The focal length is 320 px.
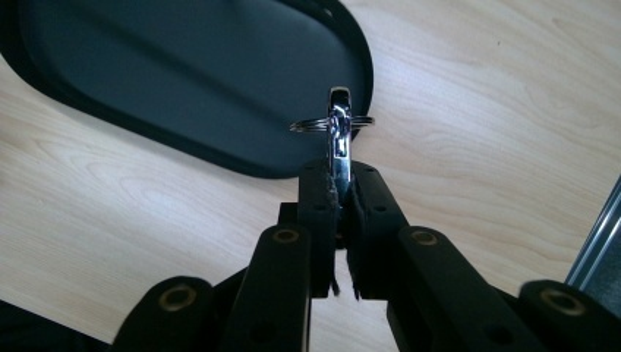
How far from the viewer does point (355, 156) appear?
27.9 cm

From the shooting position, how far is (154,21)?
0.859ft

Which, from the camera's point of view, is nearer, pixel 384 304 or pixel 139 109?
pixel 139 109

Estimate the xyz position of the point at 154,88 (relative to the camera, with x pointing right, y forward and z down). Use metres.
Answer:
(-0.131, 0.267, -0.073)

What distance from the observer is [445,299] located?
2.11 inches

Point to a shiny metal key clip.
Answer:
[339,128]

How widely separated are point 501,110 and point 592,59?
0.091 m

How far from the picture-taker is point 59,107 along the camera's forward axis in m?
0.268

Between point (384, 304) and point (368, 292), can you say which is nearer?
point (368, 292)

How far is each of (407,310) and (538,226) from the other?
29.0 cm

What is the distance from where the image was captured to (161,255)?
280 millimetres

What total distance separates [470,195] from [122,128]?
310mm

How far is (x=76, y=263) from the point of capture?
278mm

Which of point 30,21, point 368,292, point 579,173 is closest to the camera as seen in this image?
point 368,292

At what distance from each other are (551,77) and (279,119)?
0.798ft

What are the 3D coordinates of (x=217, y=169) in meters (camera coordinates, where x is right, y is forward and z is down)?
(-0.080, 0.276, -0.005)

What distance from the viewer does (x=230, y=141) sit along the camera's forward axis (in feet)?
0.894

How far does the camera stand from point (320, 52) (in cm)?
26.9

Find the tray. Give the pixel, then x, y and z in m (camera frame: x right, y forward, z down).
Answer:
(182, 72), at (-0.107, 0.266, -0.086)
